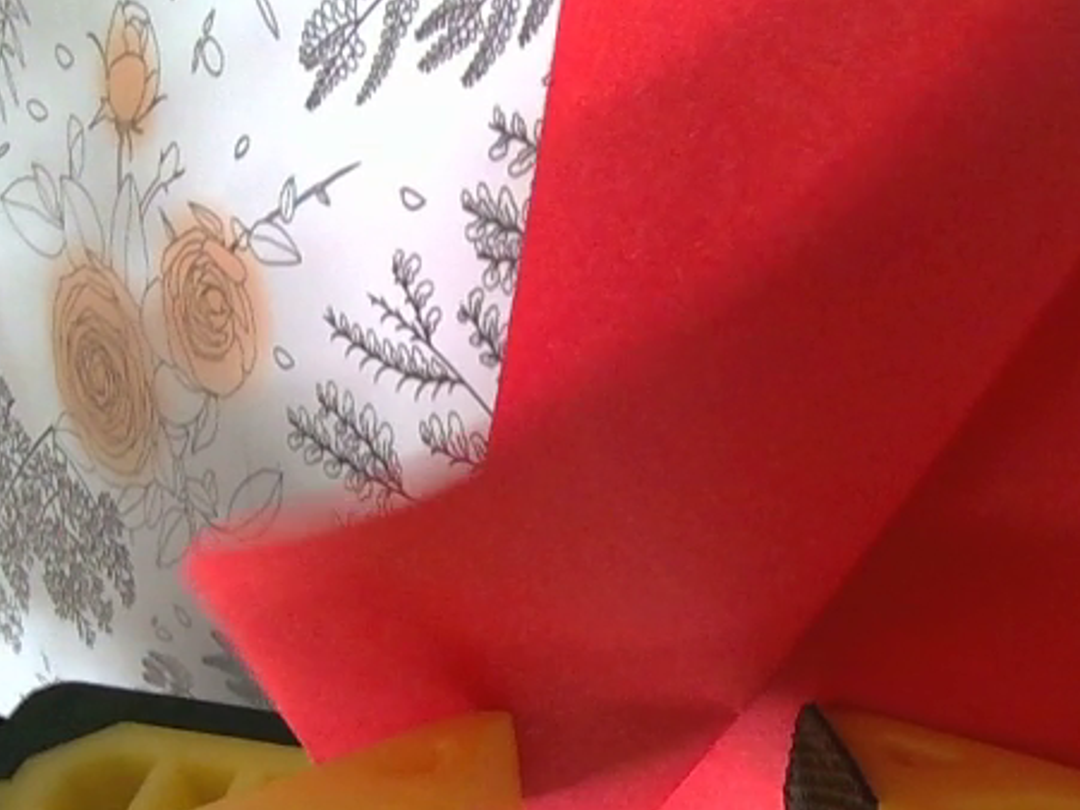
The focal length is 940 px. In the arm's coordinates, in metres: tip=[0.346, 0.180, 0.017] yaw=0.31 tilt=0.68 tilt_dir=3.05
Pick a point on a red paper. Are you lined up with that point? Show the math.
Red paper: pixel (882, 68)
Going straight down, the gripper lands at: (685, 736)
Error right in the image: about 0.019 m
Error up in the image: about 0.063 m
Image right, in the arm's axes = (cos(yaw), sin(yaw)) = (cos(0.31), sin(0.31)) = (0.952, 0.305)
Image up, in the arm's axes = (-sin(yaw), cos(yaw)) = (-0.305, 0.952)
Move = error right * image right + error up * image up = 0.019 * (0.952, 0.305) + 0.063 * (-0.305, 0.952) = (-0.001, 0.066) m
Target = tip + move = (0.346, 0.180) + (-0.001, 0.066) = (0.345, 0.246) m
Length of the move = sqrt((-0.001)^2 + 0.066^2) = 0.066 m
Lined up (within 0.02 m)? 0.066 >= 0.02, so no
